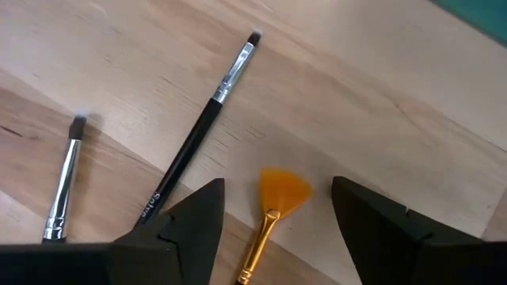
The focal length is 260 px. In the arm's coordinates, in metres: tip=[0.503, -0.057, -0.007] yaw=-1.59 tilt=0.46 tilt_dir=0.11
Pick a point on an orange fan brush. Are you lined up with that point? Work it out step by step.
Orange fan brush: at (272, 207)
Spot straight below the gripper: (283, 186)
Error right in the image ≈ -0.004 m
Error up in the image ≈ -0.008 m
Image right, in the arm's axes = (cos(yaw), sin(yaw)) = (cos(-1.59), sin(-1.59)) = (-0.019, -1.000)
Image up, in the arm's axes = (-sin(yaw), cos(yaw)) = (1.000, -0.019)
Move = error right × image right + error up × image up = -0.004 × (-0.019, -1.000) + (-0.008) × (1.000, -0.019) = (-0.008, 0.004) m
Target = tip + move = (0.503, -0.057) + (-0.008, 0.004) = (0.495, -0.053) m
Distance to move = √((-0.008)² + 0.004²) = 0.009 m
Lined up (within 0.02 m)? 0.009 < 0.02, so yes
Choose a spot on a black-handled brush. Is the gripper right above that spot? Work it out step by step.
Black-handled brush: at (194, 135)
Spot straight below the gripper: (283, 186)
Error right in the image ≈ -0.035 m
Error up in the image ≈ 0.020 m
Image right, in the arm's axes = (cos(yaw), sin(yaw)) = (cos(-1.59), sin(-1.59)) = (-0.019, -1.000)
Image up, in the arm's axes = (-sin(yaw), cos(yaw)) = (1.000, -0.019)
Move = error right × image right + error up × image up = -0.035 × (-0.019, -1.000) + 0.020 × (1.000, -0.019) = (0.021, 0.035) m
Target = tip + move = (0.503, -0.057) + (0.021, 0.035) = (0.524, -0.022) m
Distance to move = √(0.021² + 0.035²) = 0.041 m
Lined up (within 0.02 m)? 0.041 ≥ 0.02, so no
